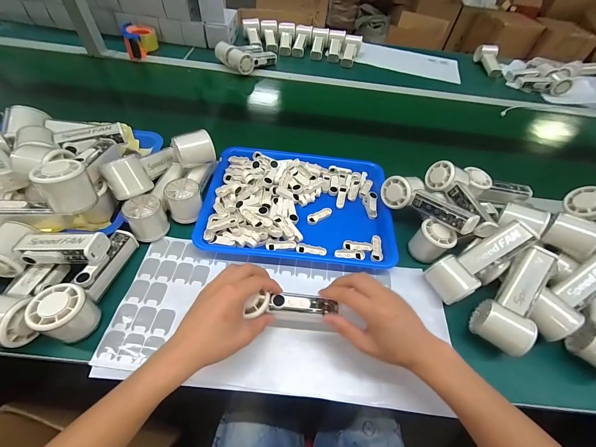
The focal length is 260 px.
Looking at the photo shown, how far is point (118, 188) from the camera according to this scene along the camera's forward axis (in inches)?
16.04

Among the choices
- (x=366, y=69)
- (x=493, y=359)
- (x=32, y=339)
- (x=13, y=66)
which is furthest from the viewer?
(x=13, y=66)

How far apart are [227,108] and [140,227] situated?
920 millimetres

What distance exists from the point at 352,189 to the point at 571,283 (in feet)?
1.174

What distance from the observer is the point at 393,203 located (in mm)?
472

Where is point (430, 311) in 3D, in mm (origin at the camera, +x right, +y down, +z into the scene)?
(206, 136, 409)

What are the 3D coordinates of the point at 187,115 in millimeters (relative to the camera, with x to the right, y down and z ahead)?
(-466, -455, 1114)

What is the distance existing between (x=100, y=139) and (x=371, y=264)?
506mm

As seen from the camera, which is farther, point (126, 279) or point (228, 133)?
point (228, 133)

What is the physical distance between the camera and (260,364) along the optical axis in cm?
35.2

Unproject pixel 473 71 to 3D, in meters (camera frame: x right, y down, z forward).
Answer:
(0.649, -0.561, 0.976)

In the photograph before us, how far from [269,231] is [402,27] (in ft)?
8.236

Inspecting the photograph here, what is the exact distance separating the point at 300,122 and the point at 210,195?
87.5 centimetres

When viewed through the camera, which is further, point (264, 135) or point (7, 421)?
point (264, 135)

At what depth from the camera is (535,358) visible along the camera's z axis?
378mm

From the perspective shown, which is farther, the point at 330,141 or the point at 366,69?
the point at 330,141

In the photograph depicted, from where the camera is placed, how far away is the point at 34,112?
0.459m

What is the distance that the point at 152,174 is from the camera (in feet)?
1.486

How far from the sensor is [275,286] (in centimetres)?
33.6

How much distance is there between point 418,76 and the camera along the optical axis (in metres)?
0.942

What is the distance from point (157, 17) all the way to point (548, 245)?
3.861 ft

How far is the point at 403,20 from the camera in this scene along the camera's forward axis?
2131mm

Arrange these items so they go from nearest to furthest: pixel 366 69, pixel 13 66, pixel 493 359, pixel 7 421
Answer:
pixel 493 359 → pixel 7 421 → pixel 366 69 → pixel 13 66
